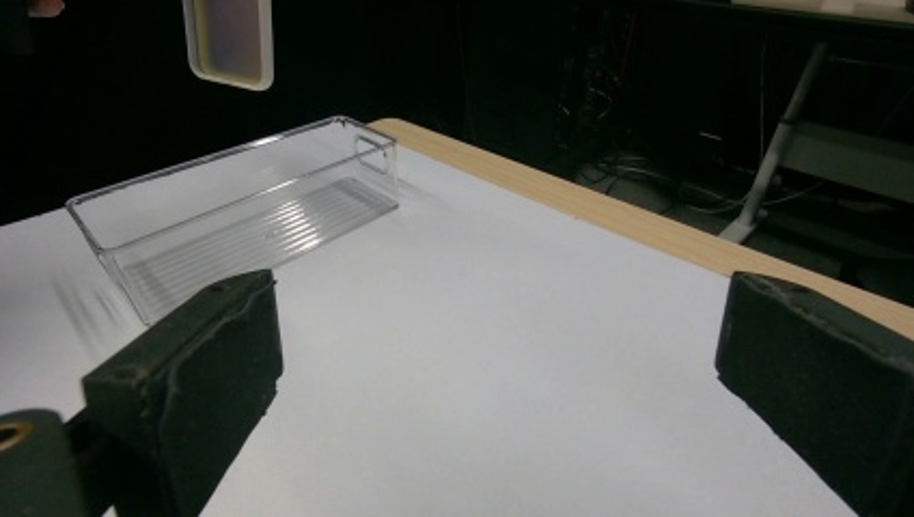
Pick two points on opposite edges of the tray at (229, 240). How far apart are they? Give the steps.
Actual size ~ 25.5 cm
Edges: (104, 264), (385, 136)
Size in pixels = sqrt((385 - 104)**2 + (264 - 136)**2) = 309 px
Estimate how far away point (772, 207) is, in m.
1.648
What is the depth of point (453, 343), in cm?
33.6
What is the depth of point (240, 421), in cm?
7.3
